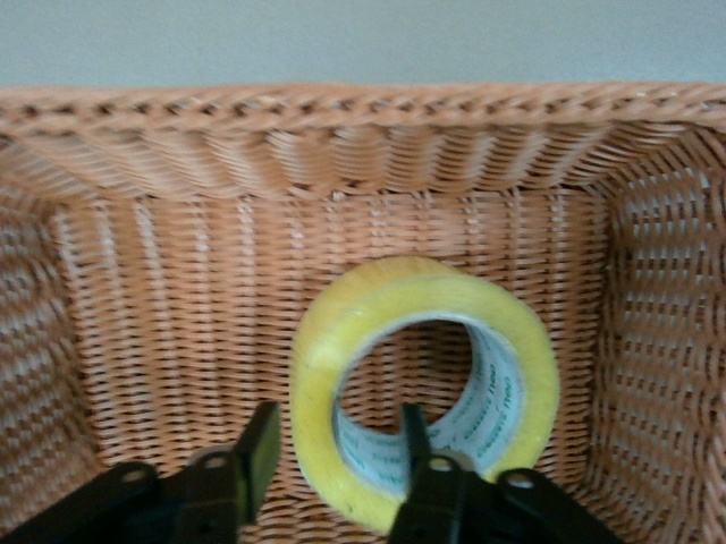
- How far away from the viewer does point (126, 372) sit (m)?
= 0.231
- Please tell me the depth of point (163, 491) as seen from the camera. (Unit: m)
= 0.111
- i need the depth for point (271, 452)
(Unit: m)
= 0.151
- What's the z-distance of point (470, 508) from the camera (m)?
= 0.106
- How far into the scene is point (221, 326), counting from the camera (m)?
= 0.228
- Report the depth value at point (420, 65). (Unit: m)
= 0.209
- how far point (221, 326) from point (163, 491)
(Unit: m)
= 0.122
